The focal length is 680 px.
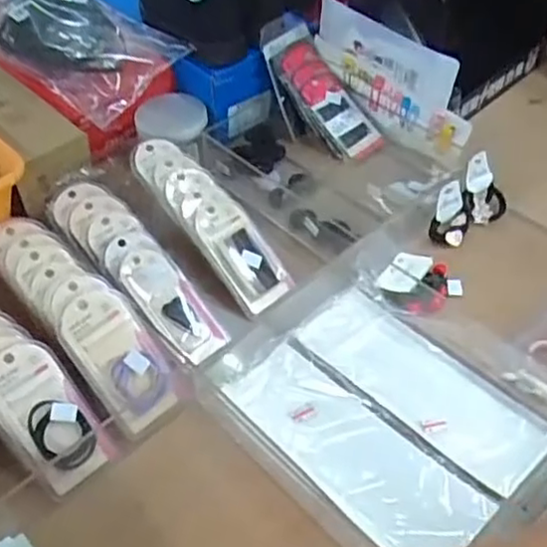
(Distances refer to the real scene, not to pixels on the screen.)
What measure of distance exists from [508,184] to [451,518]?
45.7 centimetres

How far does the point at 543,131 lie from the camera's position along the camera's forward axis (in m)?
0.925

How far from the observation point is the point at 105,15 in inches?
36.26

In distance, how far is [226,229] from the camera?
2.535 feet

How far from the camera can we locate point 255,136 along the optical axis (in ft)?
3.093

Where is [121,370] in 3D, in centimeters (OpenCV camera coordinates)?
(-14.4, 9.2, 63.8)

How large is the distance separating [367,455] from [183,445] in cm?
17.6

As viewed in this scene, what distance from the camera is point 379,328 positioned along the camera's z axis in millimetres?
741

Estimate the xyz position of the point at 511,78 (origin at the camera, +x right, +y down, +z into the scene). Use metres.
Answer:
(0.343, -0.282, 0.989)

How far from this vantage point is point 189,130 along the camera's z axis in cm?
89.4

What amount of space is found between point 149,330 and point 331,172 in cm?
37.3

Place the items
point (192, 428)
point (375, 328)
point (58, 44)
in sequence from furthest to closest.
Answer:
1. point (58, 44)
2. point (375, 328)
3. point (192, 428)

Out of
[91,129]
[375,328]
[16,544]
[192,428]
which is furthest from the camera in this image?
[91,129]

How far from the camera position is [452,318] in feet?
2.256

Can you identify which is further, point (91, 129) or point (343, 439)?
point (91, 129)

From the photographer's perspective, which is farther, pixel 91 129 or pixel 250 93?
pixel 250 93

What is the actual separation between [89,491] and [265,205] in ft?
1.369

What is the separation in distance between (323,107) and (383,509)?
553 mm

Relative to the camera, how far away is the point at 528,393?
0.662m

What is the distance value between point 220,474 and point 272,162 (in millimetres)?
475

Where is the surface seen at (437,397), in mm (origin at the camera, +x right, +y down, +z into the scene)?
(162, 123, 676)

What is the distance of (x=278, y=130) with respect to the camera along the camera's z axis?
3.077 ft

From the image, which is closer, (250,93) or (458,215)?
(458,215)
